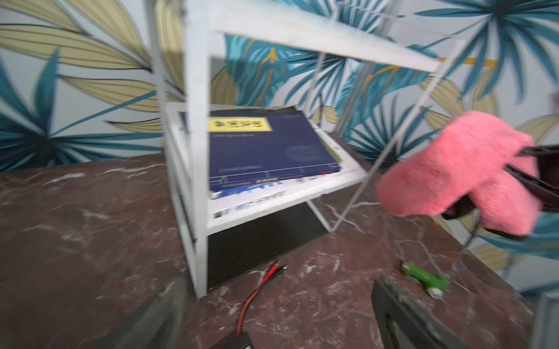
Camera distance of the pink cloth near (459, 169) (mm)? Return JSON.

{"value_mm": 215}

what depth is point (294, 64) at
I need it in mm. Return JSON.

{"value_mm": 593}

How far does point (307, 196) lie from the point of view of this shot (mm)? Return JSON.

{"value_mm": 272}

How much distance separates the camera from point (259, 204) (mm)? Return JSON.

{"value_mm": 230}

I need the actual distance from the pink cloth near (459, 169) to point (307, 196), not the on-screen one. I need it in mm. Return JSON.

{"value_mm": 173}

what is distance between point (85, 115) and point (325, 109)
I need it in mm. Return JSON.

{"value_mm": 719}

whether point (105, 296) is farther from the viewer than point (85, 115)
Return JSON.

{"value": false}

